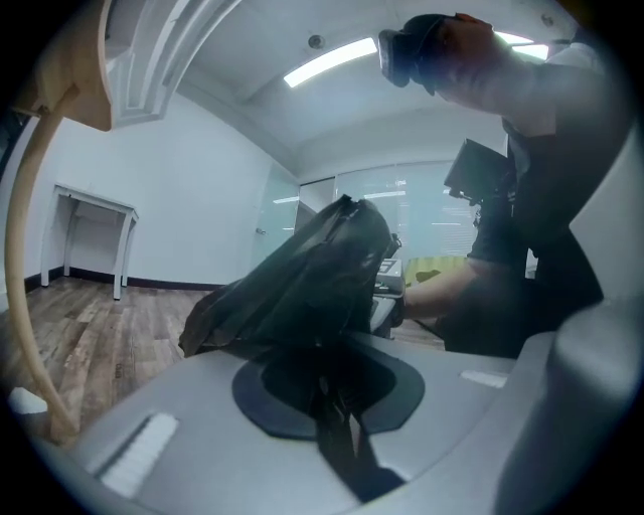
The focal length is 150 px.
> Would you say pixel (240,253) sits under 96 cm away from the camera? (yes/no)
No.
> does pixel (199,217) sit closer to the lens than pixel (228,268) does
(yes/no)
Yes.
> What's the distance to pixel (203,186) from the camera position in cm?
166
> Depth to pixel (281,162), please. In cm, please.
281
